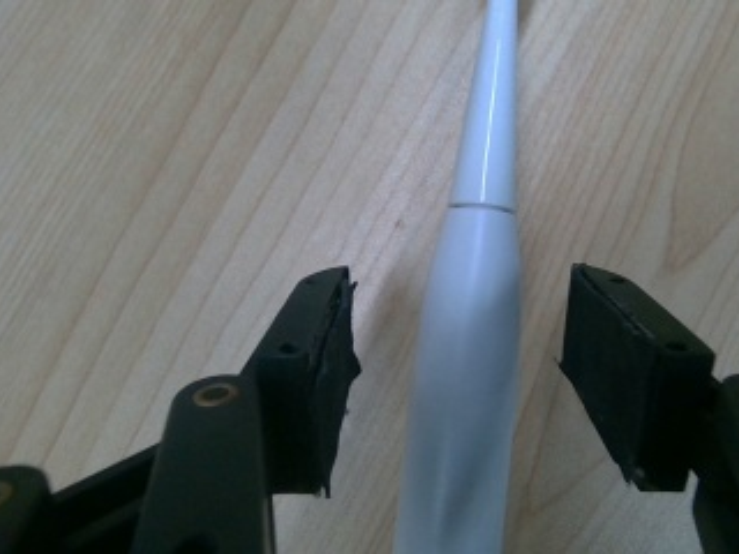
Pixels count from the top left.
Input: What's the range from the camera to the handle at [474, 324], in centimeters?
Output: approx. 10.8 centimeters
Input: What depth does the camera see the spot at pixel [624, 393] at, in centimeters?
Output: approx. 7.4 centimeters
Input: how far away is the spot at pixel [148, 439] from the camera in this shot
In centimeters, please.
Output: approx. 14.3 centimeters
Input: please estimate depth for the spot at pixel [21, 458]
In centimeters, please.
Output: approx. 15.0 centimeters
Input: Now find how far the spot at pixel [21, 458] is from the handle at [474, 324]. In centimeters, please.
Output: approx. 13.5 centimeters
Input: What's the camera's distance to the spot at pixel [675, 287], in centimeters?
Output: approx. 11.9 centimeters
